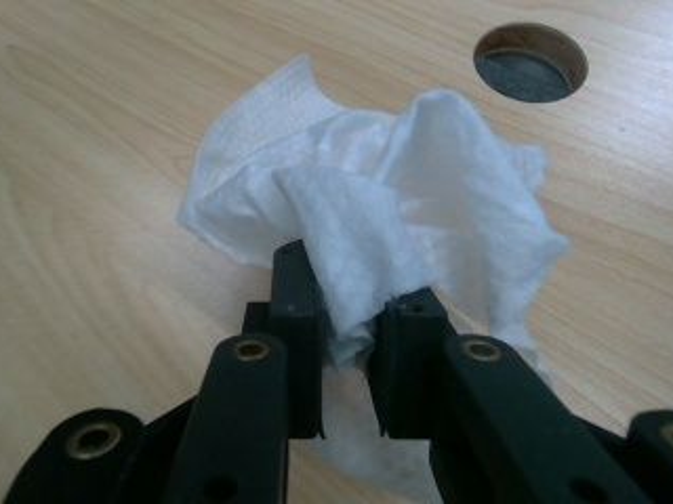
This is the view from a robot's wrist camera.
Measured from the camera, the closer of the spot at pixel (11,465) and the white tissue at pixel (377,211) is the white tissue at pixel (377,211).
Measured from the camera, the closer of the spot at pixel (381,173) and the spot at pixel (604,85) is the spot at pixel (381,173).
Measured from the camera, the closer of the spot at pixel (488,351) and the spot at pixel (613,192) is the spot at pixel (488,351).
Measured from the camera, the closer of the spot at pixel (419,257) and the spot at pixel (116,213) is the spot at pixel (419,257).
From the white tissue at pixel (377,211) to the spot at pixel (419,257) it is 1.3 cm.
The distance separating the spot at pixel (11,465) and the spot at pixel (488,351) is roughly 16.1 cm.
